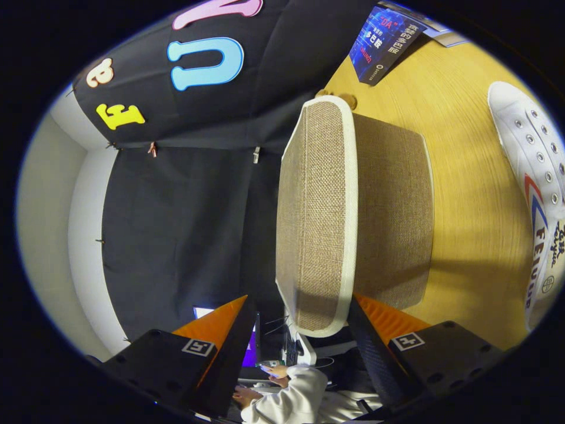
- Which is farther away in this picture, the surface at (365, 204) or the surface at (220, 270)?
= surface at (220, 270)
- Which is farther away in this picture, the beige woven storage box located at (398, 212) or the surface at (295, 112)?
= surface at (295, 112)
- Which is farther away in this picture, the surface at (391, 294) or the surface at (262, 245)?
= surface at (262, 245)
- Estimate how far the surface at (381, 243) lies from the beige woven storage box located at (398, 212) in the physical scene. Use cm.
= 4.6
- Is the surface at (391, 205) less than 10 cm from the camera?
= No
- Range to the surface at (381, 243) in cm?
= 17.7
